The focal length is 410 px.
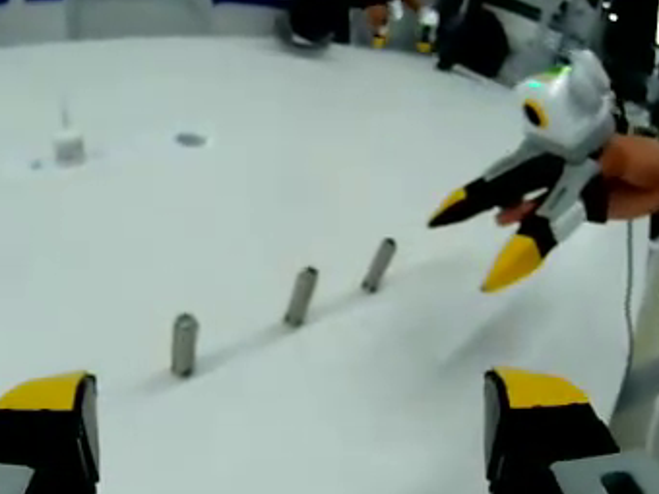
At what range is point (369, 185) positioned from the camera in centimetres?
55.0

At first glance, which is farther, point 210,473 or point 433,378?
point 433,378

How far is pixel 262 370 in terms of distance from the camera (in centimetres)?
28.8

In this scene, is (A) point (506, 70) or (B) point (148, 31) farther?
(A) point (506, 70)

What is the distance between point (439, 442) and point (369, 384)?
0.072 meters

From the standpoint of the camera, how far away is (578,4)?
2.415 meters

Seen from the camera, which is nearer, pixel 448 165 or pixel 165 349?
pixel 165 349

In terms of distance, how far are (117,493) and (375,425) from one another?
0.177m

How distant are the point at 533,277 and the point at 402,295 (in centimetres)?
20.8

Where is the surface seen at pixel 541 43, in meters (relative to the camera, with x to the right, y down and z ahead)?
(1.288, -1.124, 1.970)

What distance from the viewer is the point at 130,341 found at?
0.882ft

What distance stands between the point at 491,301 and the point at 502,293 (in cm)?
2.8

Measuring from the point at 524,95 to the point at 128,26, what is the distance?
3.211ft

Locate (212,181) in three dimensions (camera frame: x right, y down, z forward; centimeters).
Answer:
(-13.4, -7.4, 45.4)

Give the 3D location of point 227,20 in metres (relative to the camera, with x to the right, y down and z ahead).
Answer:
(-0.588, -1.337, 2.118)

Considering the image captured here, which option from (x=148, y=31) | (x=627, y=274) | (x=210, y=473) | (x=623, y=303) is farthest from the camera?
(x=148, y=31)

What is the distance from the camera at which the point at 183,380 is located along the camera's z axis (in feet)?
0.856

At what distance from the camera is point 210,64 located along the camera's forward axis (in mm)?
803

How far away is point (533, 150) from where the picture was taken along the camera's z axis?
0.331 m

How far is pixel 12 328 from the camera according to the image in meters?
0.234

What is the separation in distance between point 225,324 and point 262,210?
165mm

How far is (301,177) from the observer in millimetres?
519

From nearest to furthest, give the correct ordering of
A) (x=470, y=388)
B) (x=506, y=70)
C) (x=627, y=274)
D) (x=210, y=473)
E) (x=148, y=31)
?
1. (x=210, y=473)
2. (x=470, y=388)
3. (x=627, y=274)
4. (x=148, y=31)
5. (x=506, y=70)
